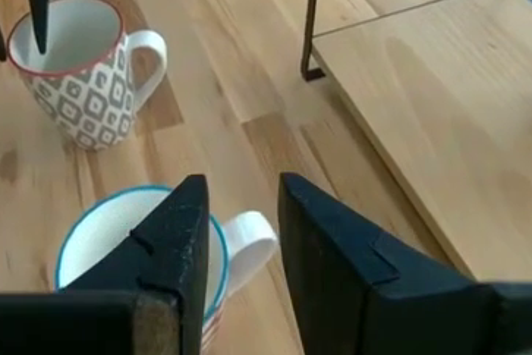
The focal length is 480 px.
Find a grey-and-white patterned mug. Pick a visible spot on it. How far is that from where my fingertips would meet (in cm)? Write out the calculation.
Where the fingertips would meet: pixel (245, 193), depth ≈ 10.9 cm
Grey-and-white patterned mug: pixel (78, 77), depth ≈ 31.9 cm
Ahead = object depth − fingertip depth = 31.9 − 10.9 = 21.0 cm
Right of the fingertips ≈ -9.2 cm
Down from the fingertips ≈ -4.2 cm
Total distance = √(ahead² + right² + down²) = √(21.0² + (-9.2)² + (-4.2)²) = 23.3 cm
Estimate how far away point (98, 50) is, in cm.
37.0
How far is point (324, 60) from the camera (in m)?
0.384
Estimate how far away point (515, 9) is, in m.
0.403
